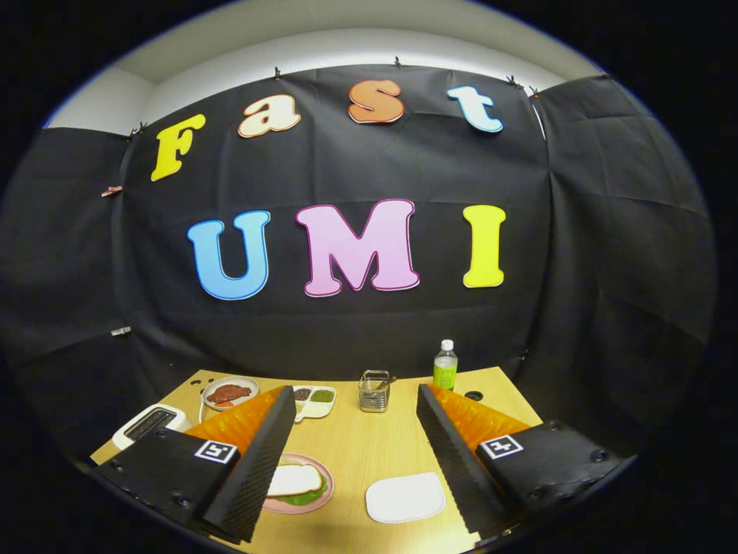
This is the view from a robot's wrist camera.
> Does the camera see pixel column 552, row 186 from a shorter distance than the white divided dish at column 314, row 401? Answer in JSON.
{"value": false}
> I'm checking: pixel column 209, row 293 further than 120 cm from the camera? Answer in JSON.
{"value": false}
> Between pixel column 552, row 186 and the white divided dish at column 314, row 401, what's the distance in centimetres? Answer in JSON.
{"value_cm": 125.2}
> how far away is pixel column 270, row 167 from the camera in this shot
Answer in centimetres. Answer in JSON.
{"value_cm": 73.4}
